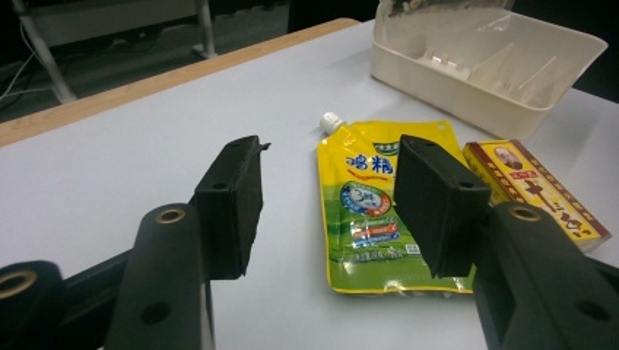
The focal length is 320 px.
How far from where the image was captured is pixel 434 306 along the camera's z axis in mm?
216

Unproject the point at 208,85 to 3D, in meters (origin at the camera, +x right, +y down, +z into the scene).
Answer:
(-0.129, -0.114, 0.401)

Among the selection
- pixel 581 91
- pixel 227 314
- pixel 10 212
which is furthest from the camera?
pixel 581 91

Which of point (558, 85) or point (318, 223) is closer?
point (318, 223)

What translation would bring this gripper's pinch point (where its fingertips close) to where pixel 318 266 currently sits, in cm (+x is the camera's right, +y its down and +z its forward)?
(0.2, 7.1, 12.4)

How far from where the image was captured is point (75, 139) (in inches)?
12.16

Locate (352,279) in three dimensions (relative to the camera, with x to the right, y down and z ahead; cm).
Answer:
(2.8, 6.8, 20.6)

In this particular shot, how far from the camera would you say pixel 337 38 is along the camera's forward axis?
1.778ft

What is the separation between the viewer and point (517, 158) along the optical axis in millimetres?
305

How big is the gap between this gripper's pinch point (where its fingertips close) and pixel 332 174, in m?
0.17

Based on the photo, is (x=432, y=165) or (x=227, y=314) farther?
(x=227, y=314)

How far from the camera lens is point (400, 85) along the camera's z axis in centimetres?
41.4

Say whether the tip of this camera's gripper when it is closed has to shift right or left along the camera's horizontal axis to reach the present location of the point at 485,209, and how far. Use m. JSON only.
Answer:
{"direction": "right", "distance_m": 0.039}

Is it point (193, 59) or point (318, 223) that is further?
point (193, 59)

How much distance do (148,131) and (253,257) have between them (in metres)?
0.19

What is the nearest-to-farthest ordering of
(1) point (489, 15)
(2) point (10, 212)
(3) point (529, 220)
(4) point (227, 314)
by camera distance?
(3) point (529, 220), (4) point (227, 314), (2) point (10, 212), (1) point (489, 15)

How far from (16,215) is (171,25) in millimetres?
2207

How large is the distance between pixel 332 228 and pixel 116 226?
0.17m

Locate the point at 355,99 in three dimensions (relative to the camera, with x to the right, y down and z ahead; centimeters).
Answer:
(5.9, -9.6, 40.4)

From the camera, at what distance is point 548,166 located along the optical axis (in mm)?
337

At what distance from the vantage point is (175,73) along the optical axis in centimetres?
43.9

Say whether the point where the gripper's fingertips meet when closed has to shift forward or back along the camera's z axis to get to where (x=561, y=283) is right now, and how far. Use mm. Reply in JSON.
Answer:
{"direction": "back", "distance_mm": 53}

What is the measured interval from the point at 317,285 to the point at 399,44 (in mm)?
337

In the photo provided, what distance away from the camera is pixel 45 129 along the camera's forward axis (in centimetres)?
33.7

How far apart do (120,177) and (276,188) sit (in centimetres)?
13.8

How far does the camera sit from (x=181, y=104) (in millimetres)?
367

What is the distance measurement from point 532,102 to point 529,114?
10.5 centimetres
